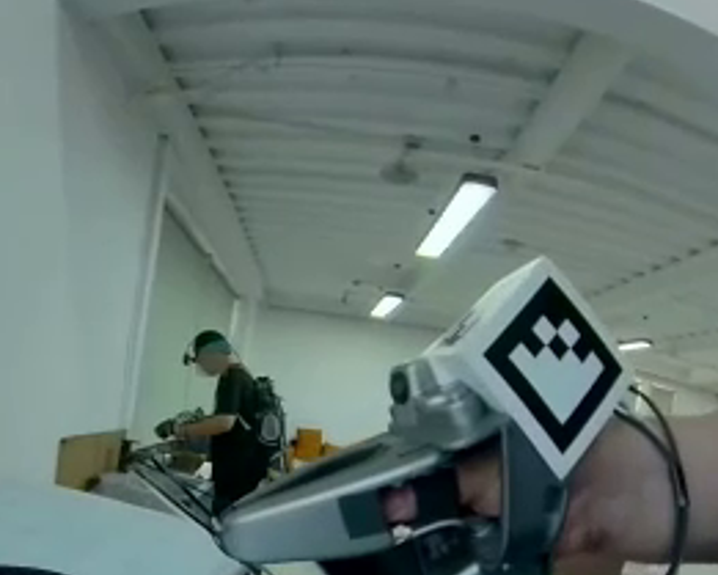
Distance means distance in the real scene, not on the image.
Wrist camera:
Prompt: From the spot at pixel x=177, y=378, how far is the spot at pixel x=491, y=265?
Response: around 2.92 m

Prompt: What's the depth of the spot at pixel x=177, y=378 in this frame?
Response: around 3.01 m

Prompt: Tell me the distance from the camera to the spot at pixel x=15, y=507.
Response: around 0.47 m

